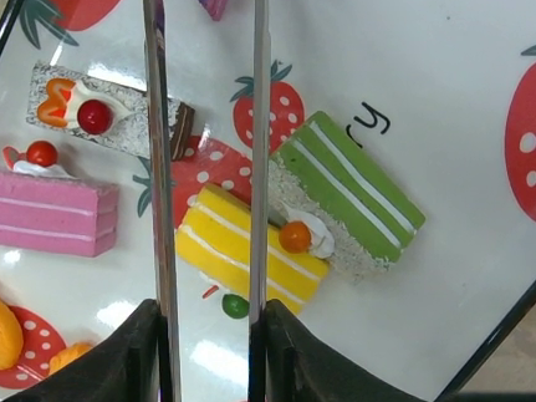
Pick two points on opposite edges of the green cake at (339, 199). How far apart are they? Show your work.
Actual size ~ 6.4 cm
Opposite edges: (282, 144), (399, 256)
Apparent size = sqrt((399 - 282)**2 + (256 - 144)**2) = 162 px
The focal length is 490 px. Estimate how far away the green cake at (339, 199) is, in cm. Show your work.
Distance = focal length * actual size / apparent size = 490 * 6.4 / 162 = 19.4 cm
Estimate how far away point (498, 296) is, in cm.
22.3
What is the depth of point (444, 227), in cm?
22.2
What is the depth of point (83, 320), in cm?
25.9
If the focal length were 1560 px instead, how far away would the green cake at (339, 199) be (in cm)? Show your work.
Distance = focal length * actual size / apparent size = 1560 * 6.4 / 162 = 61.6 cm
